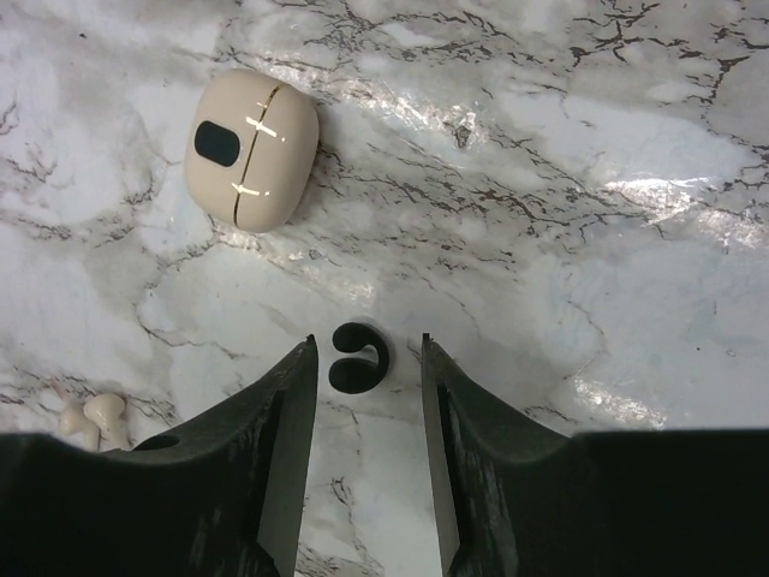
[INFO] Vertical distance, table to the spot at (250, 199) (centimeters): 2.3
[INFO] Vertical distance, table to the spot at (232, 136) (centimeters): 2.4
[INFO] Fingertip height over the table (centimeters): 3.4
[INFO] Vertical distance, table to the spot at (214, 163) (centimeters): 2.4
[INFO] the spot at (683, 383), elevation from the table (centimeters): 0.0
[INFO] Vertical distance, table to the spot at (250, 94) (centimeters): 2.2
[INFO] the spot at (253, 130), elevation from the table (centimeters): 2.4
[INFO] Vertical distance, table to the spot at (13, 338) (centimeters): 0.0
